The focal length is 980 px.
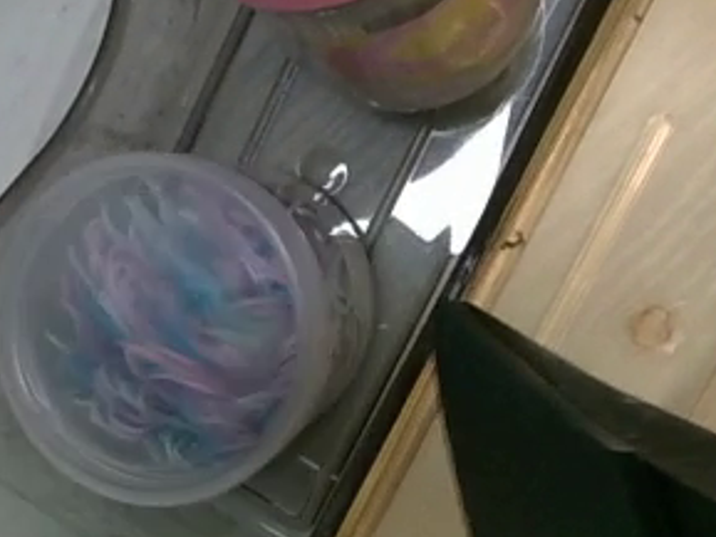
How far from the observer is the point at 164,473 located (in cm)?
15.8

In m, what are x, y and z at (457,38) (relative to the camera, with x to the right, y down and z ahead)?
(0.015, -0.035, 0.149)

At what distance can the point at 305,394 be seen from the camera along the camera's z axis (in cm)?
16.1

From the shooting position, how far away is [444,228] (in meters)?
0.17

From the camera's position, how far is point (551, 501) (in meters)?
0.11

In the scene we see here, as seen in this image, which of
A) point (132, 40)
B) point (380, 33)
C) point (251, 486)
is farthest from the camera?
point (132, 40)

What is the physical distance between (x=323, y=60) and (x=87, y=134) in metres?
0.07

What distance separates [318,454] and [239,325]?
24 mm

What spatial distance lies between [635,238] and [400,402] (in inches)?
2.85

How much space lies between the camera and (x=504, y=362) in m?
0.12

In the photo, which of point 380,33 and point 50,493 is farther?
point 50,493

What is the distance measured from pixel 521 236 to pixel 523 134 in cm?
5.3

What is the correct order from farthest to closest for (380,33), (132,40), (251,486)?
(132,40)
(251,486)
(380,33)

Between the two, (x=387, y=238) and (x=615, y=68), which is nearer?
(x=387, y=238)

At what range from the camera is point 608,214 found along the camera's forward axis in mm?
209

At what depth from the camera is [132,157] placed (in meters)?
0.16

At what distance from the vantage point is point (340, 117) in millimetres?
186

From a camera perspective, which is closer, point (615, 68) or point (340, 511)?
point (340, 511)

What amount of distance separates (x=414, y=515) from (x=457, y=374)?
0.08 meters

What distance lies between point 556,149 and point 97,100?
98 mm

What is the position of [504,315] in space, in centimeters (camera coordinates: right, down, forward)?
(3.0, 0.9, 21.2)

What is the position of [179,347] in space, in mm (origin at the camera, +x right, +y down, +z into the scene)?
(-30, 13, 161)

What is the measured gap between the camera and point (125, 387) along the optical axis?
0.527 ft
